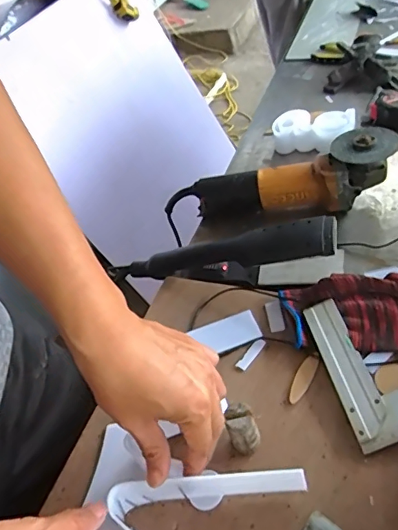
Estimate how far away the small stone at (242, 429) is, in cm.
42.1
